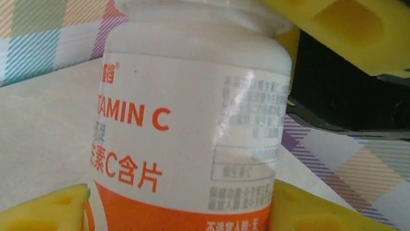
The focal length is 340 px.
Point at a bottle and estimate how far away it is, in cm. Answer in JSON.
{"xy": [191, 124], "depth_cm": 6.7}
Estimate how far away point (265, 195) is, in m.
0.075
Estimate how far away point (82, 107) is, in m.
0.542
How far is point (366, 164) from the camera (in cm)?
65.9
